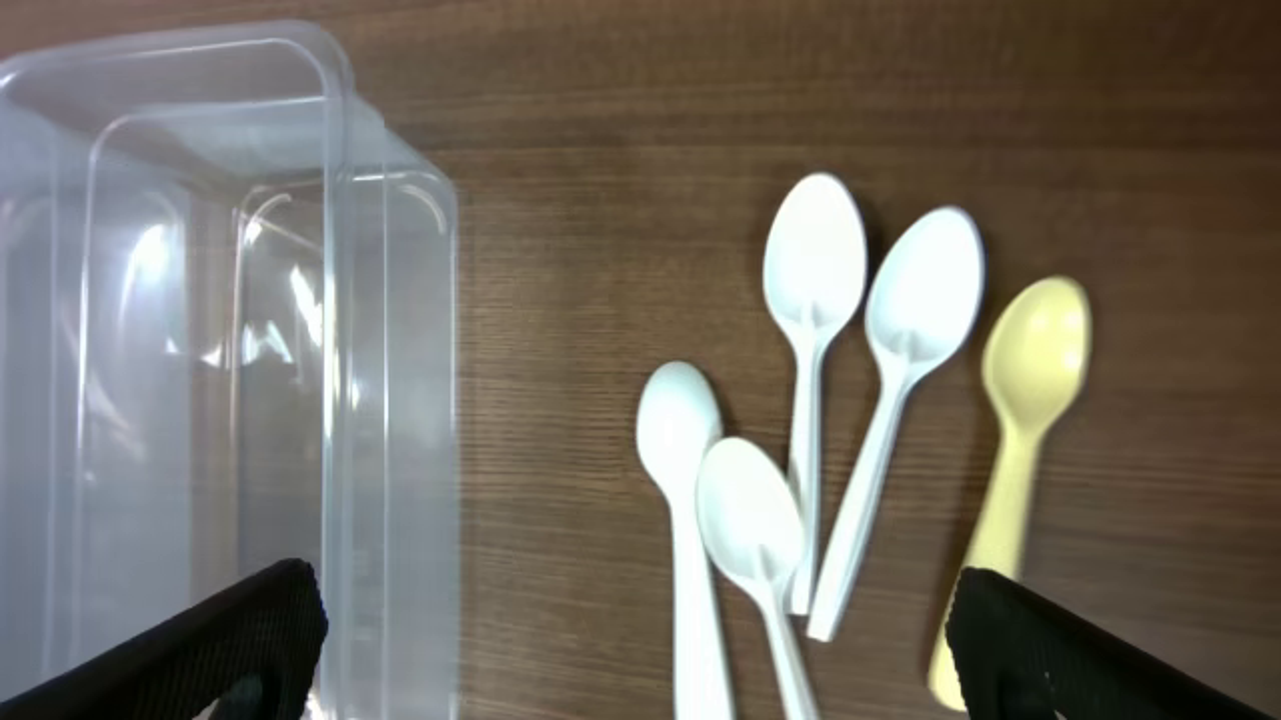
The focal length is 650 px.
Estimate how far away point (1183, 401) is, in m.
0.234
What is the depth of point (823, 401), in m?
0.255
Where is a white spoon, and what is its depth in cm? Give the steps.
Pixel: (927, 287)
Endpoints: (811, 637), (954, 208)
Apparent size = √((954 − 811)² + (637 − 208)²) = 452 px
Physical size ≈ 17.2 cm
Distance = focal length × physical size / apparent size = 650 × 17.2 / 452 = 24.7 cm
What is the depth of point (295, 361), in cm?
29.5
